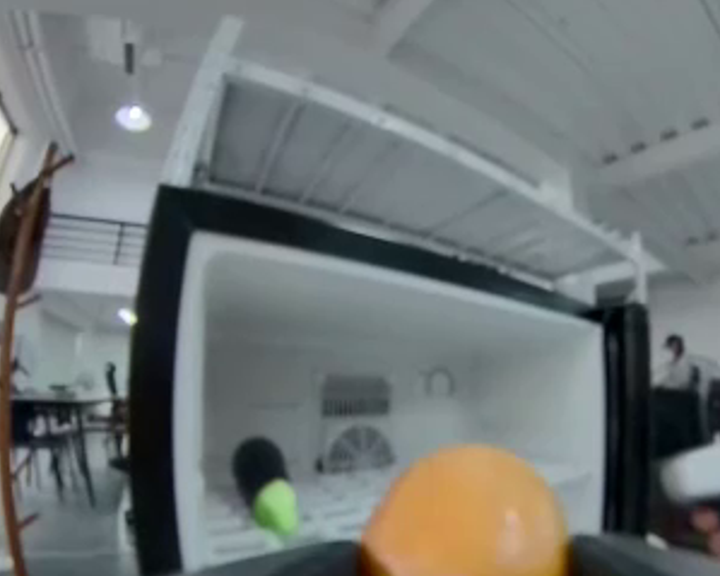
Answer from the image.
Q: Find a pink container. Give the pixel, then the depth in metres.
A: Not found.
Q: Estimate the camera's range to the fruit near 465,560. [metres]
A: 0.053 m.
